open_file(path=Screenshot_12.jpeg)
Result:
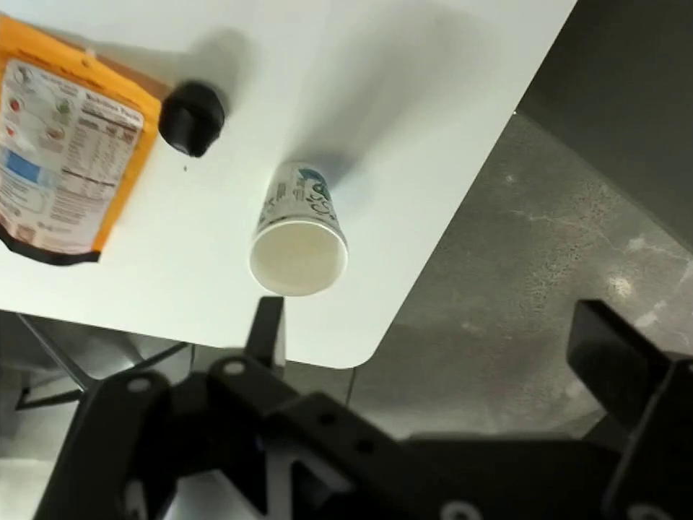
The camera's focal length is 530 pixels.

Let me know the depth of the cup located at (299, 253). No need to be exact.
0.46 meters.

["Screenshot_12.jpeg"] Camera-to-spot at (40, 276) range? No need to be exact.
0.60 meters.

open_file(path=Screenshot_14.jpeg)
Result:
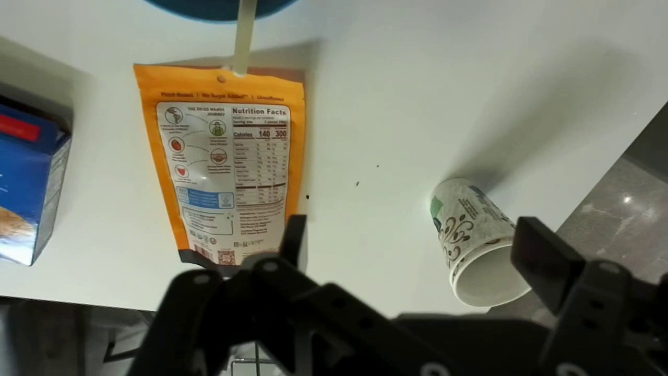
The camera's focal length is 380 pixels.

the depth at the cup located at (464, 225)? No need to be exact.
0.36 meters.

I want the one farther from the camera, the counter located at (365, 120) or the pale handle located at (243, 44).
The counter.

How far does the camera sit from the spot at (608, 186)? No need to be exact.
1.49 meters.

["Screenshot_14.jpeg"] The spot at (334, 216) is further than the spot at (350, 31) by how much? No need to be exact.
0.12 meters.

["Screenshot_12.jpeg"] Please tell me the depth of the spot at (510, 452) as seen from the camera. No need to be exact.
0.09 meters.

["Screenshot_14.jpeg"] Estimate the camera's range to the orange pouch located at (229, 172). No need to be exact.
0.36 meters.

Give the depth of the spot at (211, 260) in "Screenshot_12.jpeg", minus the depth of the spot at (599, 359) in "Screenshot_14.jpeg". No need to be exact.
0.53 meters.

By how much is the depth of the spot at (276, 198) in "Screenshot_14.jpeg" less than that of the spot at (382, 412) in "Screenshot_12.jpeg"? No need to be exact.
1.67 meters.

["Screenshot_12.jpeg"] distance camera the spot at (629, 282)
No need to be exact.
1.70 meters.

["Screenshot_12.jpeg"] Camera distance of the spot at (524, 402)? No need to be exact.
2.06 meters.

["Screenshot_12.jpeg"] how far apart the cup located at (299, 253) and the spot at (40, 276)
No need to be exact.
0.34 meters.

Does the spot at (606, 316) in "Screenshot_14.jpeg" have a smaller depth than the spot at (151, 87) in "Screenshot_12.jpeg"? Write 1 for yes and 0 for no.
1

